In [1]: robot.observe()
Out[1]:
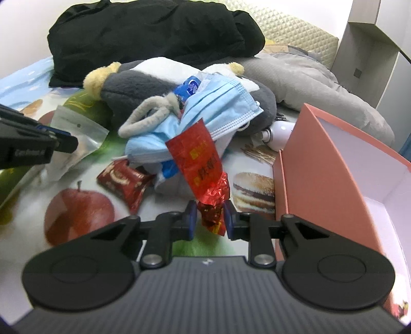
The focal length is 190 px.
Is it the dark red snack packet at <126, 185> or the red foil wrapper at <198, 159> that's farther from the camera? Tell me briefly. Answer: The dark red snack packet is further away.
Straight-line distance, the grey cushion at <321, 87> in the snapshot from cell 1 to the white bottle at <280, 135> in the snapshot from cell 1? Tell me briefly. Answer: About 0.317 m, straight-line.
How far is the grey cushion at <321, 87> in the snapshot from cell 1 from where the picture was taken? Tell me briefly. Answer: 0.477 m, roughly.
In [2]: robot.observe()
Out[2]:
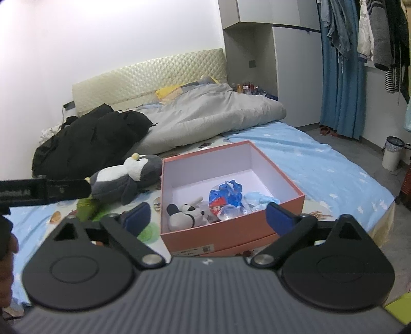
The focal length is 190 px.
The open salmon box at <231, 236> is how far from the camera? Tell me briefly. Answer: Its depth is about 0.364 m.
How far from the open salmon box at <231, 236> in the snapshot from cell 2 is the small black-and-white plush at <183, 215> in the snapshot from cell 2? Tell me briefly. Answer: I'd say 0.136 m.
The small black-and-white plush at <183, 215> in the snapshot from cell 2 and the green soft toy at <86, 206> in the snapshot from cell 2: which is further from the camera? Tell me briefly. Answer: I'd go with the green soft toy.
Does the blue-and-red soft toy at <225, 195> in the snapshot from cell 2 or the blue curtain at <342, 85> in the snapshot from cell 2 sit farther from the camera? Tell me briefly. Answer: The blue curtain is the farther one.
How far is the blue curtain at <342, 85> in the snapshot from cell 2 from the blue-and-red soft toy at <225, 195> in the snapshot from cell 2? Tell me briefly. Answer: About 2.123 m, straight-line.
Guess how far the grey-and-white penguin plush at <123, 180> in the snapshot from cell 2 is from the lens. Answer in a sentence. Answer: The camera is 0.624 m from the grey-and-white penguin plush at <123, 180> in the snapshot from cell 2.
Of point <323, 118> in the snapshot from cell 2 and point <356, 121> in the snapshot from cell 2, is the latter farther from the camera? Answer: No.
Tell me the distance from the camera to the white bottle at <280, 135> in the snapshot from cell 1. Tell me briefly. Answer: Roughly 0.321 m from the viewpoint.
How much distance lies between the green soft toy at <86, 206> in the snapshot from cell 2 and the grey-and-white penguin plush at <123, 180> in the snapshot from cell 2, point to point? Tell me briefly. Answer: Close to 0.172 m.
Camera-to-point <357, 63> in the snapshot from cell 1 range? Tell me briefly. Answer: Roughly 1.328 m from the viewpoint.
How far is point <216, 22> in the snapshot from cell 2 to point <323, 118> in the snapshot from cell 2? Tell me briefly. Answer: Roughly 1.817 m.
